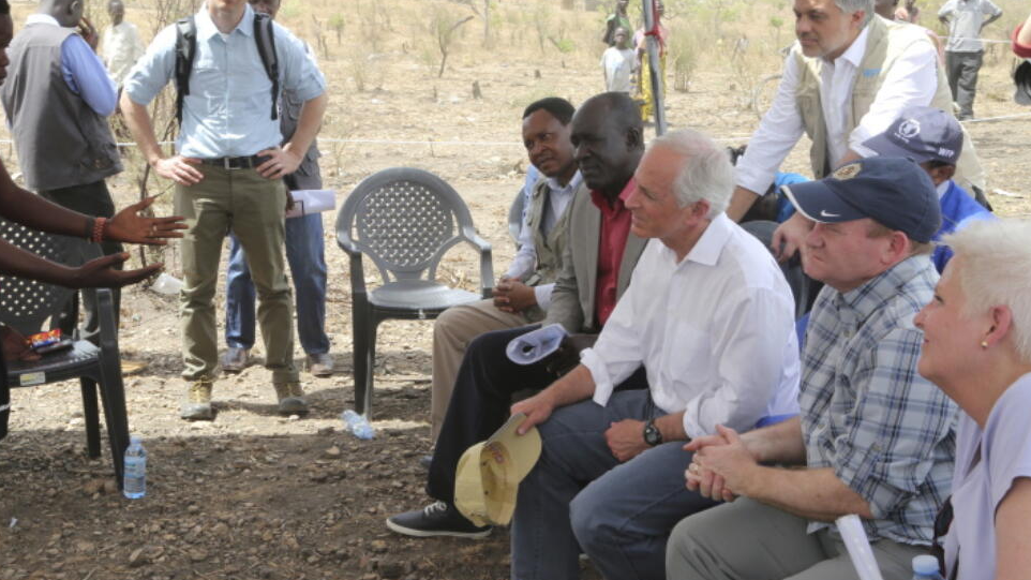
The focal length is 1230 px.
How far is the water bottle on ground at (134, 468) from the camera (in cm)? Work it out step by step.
Edge pixels: (136, 437), (133, 499)
Real size ≈ 23.2 cm
Apparent size = √((136 - 133)² + (499 - 437)²) = 62 px
Distance = focal length · real size / apparent size = 1230 · 23.2 / 62 = 460.3 cm
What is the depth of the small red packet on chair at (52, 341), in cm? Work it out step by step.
Edge pixels: (30, 347), (70, 338)
Real size ≈ 15.5 cm
Apparent size = √((70 - 30)² + (347 - 338)²) = 41 px
Distance = focal length · real size / apparent size = 1230 · 15.5 / 41 = 465.0 cm
